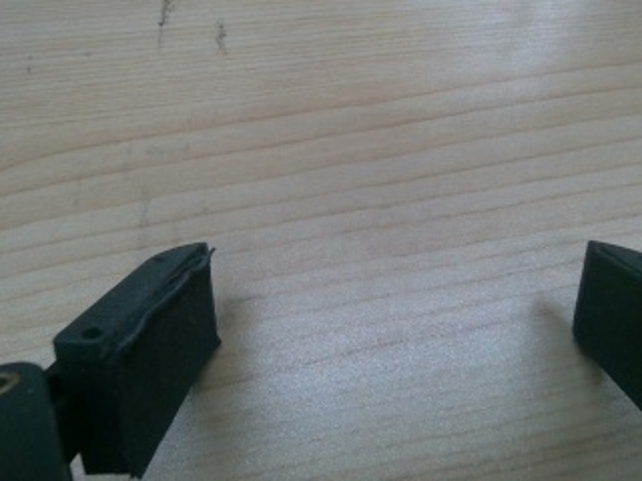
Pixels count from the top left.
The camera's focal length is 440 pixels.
Can you measure point 277,221 to point 233,211 in m?
Answer:
0.013 m.
Where along the depth axis is point 233,211, counting from the camera in m?
Answer:
0.120 m.
Please report the distance between the lens and point 438,365. [m]
Answer:
0.098 m.
